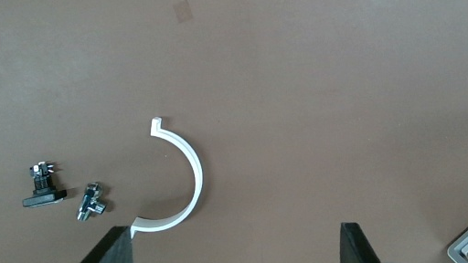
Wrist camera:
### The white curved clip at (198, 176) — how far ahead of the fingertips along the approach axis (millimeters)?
373 mm

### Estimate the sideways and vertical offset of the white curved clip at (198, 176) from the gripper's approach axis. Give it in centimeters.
left 8.4 cm and down 9.0 cm

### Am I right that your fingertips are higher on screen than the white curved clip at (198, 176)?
no

